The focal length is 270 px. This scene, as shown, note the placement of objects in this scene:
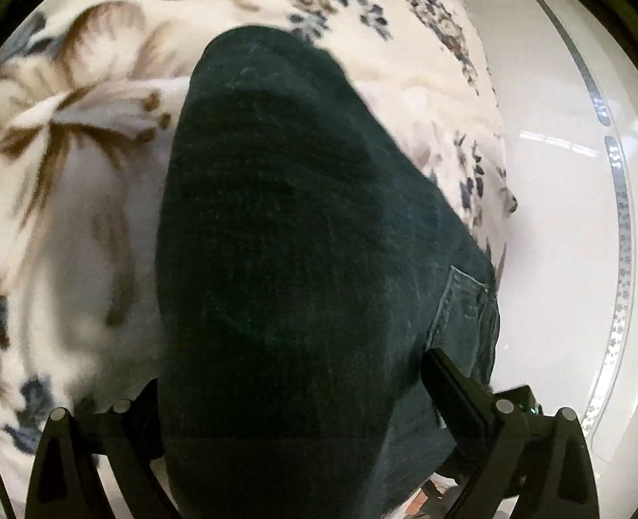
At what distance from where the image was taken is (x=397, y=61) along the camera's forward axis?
0.210m

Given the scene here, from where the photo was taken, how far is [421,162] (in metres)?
0.235

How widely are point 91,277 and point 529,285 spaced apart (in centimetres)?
67.2

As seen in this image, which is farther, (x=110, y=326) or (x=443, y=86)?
(x=443, y=86)

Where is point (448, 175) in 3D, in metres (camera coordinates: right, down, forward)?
(0.149, -0.097, 0.270)

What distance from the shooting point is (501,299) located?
19.22 inches

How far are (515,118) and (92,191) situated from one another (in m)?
0.819

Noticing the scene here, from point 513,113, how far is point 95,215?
834 millimetres

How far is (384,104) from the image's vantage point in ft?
0.649

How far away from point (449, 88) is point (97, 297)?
1.382 feet

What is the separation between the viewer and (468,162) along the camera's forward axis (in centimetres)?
30.1

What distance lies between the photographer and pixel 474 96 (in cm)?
34.0

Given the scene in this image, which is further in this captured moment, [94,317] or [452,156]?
[452,156]

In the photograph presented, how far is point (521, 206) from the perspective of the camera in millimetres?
477

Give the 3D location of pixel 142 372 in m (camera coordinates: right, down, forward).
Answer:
(-0.083, 0.053, 0.097)

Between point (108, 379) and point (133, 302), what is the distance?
4.3 cm

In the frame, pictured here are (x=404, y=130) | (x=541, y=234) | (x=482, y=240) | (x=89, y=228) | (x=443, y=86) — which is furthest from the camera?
(x=541, y=234)

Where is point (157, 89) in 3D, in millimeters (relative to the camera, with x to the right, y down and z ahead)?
(-76, -82, 90)

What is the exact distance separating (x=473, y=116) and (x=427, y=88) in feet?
0.497

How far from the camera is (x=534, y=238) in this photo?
451mm

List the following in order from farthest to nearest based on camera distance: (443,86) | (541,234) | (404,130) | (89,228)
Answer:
(541,234), (443,86), (404,130), (89,228)

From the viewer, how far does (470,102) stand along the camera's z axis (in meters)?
0.327

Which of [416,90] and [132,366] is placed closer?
[132,366]
